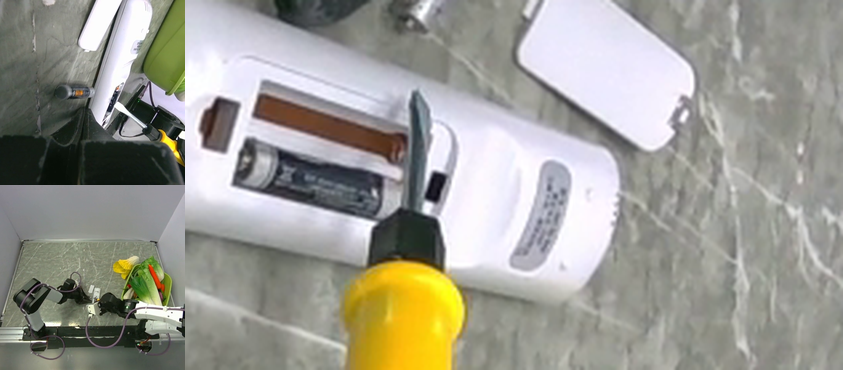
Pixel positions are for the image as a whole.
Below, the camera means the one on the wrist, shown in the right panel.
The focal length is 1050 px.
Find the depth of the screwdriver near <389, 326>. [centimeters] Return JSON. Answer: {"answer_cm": 15.1}
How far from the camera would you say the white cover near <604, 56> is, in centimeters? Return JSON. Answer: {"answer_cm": 27.6}
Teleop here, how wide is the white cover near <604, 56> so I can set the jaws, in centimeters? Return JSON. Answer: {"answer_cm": 2.9}
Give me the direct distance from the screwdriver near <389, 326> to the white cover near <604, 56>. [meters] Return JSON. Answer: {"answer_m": 0.153}
